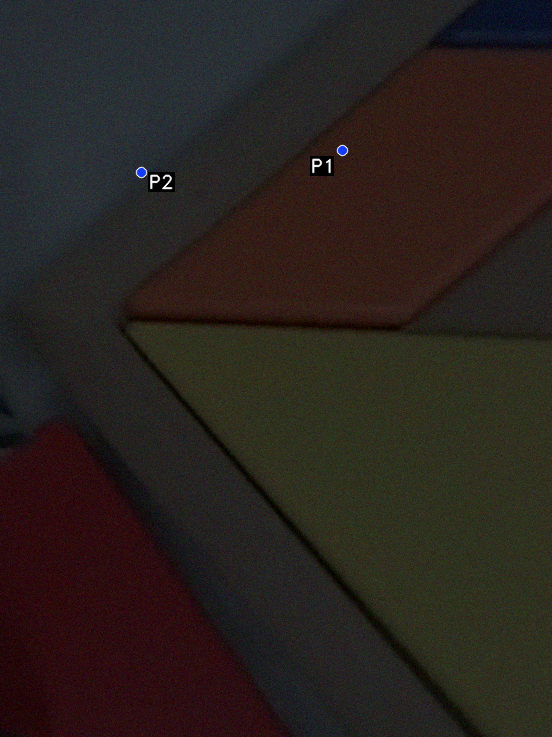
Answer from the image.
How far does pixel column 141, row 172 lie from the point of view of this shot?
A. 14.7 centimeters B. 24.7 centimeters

A.

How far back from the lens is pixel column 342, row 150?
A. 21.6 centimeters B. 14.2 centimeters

B.

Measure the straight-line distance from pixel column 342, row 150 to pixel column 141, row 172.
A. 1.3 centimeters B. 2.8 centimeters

B.

